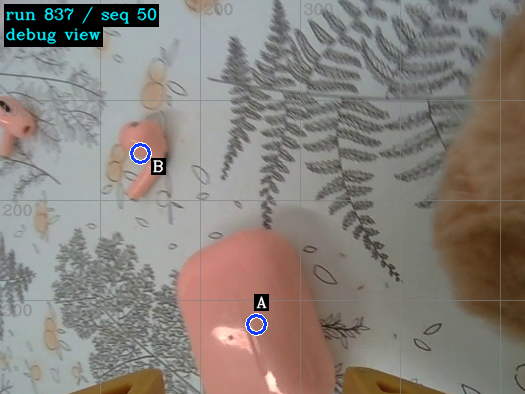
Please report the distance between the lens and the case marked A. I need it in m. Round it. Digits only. 0.12
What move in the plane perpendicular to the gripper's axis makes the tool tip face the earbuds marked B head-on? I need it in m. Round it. 0.04 to the left, 0.03 up
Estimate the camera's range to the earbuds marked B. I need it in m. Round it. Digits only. 0.15
